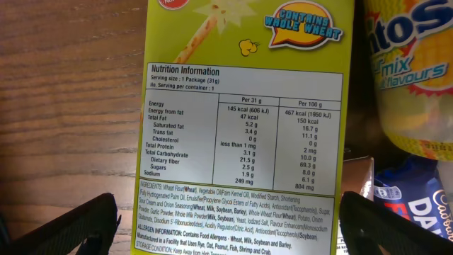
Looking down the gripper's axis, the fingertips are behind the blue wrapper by 1.9 cm.
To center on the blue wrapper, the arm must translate right.
